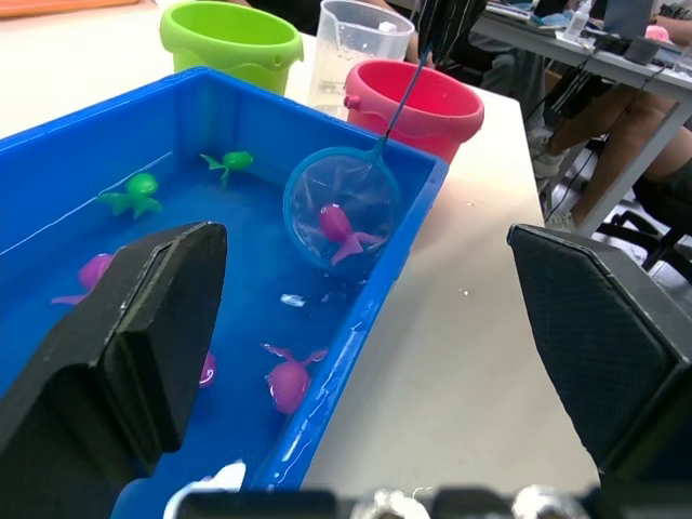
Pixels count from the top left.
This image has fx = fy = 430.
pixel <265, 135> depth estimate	310 mm
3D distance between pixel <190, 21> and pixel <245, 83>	124 mm
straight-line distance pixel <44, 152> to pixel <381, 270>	173 mm
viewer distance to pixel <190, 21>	368 mm
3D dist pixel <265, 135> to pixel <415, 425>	218 mm
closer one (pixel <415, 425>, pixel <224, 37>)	pixel <415, 425>
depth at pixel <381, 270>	195 mm
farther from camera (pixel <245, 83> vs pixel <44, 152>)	pixel <245, 83>
